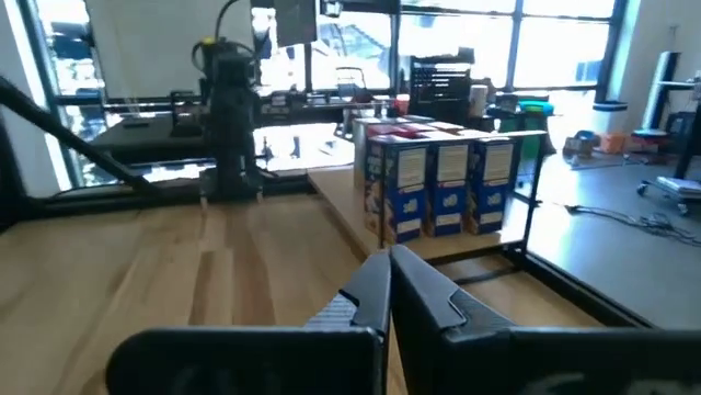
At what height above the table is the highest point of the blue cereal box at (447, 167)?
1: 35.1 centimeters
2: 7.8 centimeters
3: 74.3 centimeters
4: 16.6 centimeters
4

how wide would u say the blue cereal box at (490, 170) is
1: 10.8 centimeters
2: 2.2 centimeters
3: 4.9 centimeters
3

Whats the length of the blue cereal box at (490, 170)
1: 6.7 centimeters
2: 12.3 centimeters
2

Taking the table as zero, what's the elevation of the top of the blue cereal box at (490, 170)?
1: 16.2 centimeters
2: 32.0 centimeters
1

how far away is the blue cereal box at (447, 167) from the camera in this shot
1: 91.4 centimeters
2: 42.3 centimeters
2

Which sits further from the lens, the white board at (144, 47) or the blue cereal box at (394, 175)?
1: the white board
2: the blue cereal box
1

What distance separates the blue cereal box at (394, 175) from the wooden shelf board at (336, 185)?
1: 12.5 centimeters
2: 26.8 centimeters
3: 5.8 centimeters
2

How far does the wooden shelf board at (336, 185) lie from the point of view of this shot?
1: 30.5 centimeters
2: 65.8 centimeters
2

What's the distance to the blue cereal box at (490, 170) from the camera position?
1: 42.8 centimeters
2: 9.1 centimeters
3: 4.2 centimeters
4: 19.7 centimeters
1

